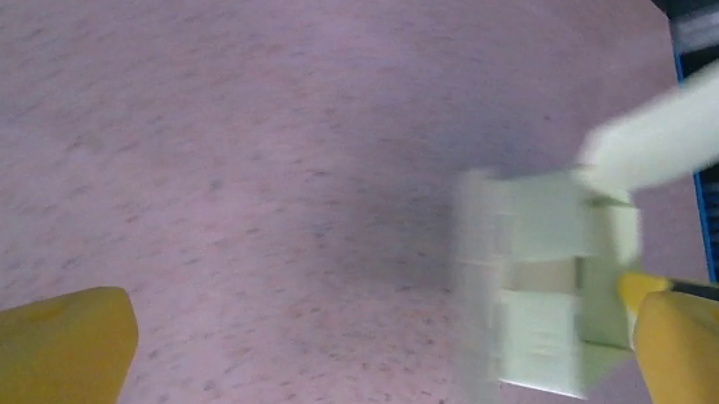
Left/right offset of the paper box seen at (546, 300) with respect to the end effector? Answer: 7.8cm right
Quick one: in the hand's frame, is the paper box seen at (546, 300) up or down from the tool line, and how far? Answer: 10.9cm down
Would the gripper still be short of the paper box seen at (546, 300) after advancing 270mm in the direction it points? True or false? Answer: false
